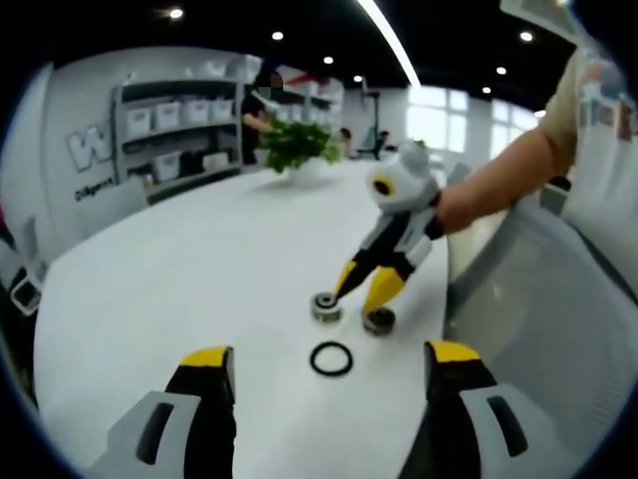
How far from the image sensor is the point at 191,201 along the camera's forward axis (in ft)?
2.728

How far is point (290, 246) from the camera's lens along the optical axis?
0.446 metres

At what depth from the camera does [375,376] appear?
0.191m

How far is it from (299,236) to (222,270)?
18.7 centimetres

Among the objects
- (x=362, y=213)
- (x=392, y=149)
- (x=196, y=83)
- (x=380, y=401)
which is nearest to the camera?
(x=380, y=401)

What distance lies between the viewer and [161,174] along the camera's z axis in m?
1.737

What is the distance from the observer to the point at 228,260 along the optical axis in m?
0.399

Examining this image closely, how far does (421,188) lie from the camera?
215 millimetres

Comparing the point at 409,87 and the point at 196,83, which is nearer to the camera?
the point at 196,83

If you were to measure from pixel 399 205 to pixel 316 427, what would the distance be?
0.836ft

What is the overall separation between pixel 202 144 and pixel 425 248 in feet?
9.584

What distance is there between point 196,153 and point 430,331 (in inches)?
97.07

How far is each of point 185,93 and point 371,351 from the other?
9.460 ft

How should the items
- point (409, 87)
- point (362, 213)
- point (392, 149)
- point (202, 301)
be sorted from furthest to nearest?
point (409, 87) > point (392, 149) > point (362, 213) > point (202, 301)

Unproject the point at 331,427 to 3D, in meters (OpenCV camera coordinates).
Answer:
(0.011, 0.170, 0.143)

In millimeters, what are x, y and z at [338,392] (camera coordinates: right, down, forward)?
(19, 152, 177)

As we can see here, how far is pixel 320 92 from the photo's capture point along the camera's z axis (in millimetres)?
3441

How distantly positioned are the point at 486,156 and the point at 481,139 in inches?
15.23

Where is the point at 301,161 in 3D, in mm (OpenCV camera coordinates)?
(-72, -313, 830)

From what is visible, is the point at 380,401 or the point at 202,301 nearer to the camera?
the point at 380,401

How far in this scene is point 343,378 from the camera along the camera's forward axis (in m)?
0.192

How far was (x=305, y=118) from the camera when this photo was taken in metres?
3.211

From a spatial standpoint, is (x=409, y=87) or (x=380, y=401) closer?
(x=380, y=401)
